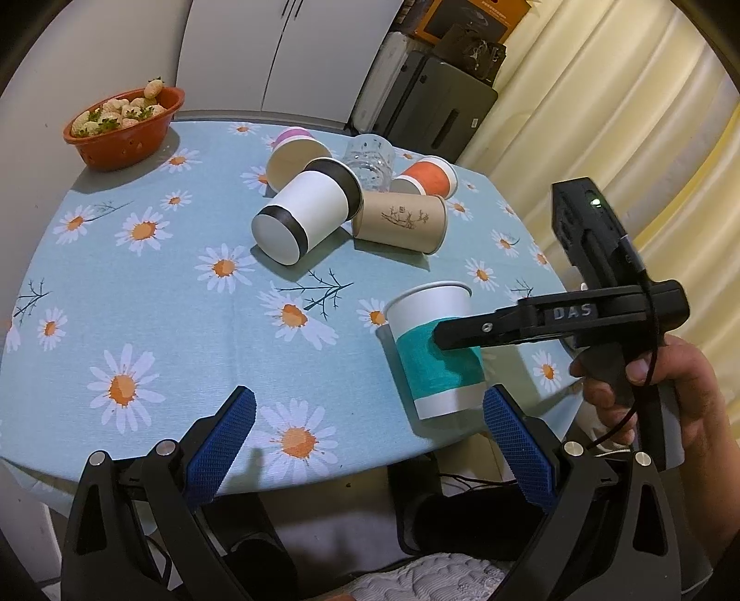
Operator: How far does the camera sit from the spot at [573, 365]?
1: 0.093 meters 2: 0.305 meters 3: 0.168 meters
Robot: 3
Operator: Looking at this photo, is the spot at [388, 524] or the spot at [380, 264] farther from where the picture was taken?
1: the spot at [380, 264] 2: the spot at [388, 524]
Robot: 2
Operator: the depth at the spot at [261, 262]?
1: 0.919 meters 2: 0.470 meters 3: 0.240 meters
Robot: 3
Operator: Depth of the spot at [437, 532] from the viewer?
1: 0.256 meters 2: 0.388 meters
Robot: 2
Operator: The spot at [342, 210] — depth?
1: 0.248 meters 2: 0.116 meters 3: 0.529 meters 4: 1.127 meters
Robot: 1
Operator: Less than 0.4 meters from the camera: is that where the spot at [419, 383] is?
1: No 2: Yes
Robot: 2
